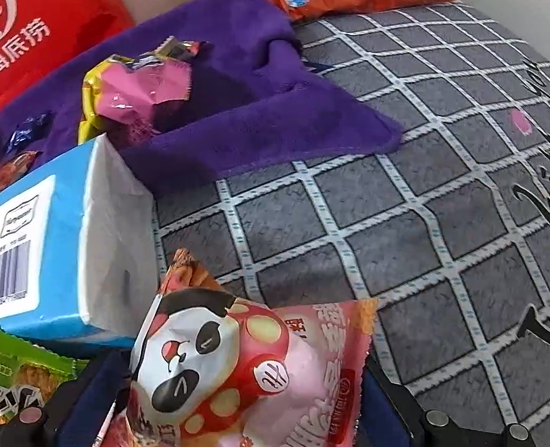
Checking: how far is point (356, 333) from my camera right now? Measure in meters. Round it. about 0.10 meters
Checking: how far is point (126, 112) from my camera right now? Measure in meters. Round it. about 0.15 meters
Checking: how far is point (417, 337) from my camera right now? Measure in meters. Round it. about 0.11 meters
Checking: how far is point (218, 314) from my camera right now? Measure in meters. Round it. about 0.09 meters
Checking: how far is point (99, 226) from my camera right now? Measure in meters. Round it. about 0.11 meters
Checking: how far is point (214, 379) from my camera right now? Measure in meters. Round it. about 0.08 meters
